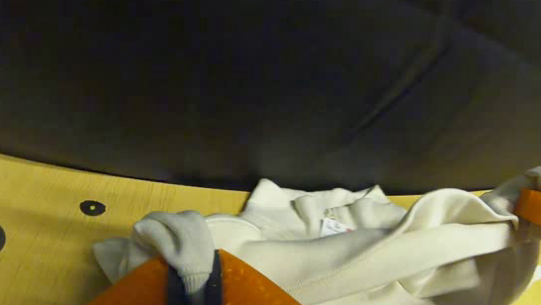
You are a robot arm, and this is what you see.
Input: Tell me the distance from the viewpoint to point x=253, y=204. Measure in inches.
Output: 12.1 in
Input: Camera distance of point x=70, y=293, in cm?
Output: 18.7 cm
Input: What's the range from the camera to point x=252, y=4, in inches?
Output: 6.1 in
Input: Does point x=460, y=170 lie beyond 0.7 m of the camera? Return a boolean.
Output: false
